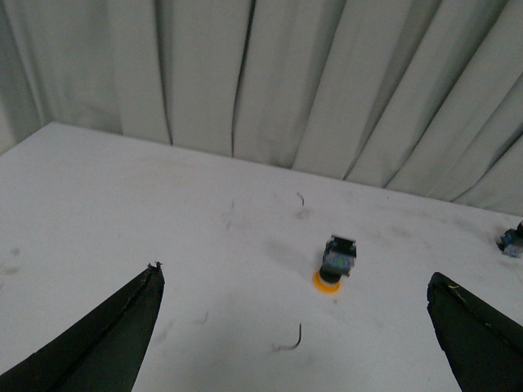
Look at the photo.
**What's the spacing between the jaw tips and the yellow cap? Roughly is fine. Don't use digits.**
thirty-six centimetres

